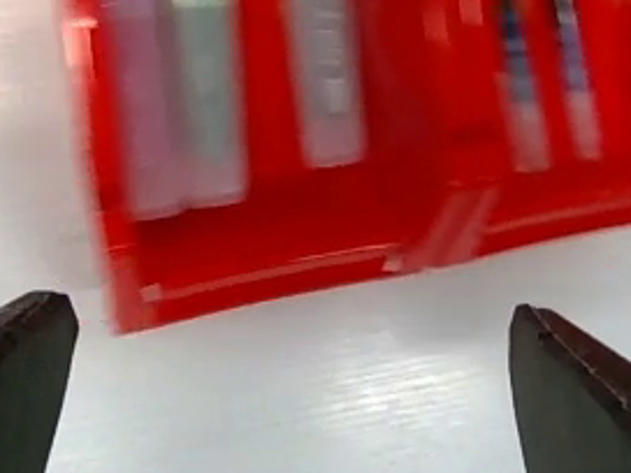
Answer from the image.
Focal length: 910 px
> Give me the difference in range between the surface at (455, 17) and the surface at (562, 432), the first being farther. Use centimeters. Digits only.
16.9
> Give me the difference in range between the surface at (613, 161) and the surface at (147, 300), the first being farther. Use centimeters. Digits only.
7.7
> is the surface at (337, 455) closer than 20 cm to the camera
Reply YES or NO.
NO
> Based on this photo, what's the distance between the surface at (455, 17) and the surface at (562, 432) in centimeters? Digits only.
19.4
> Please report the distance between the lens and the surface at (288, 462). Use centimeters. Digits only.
37.9
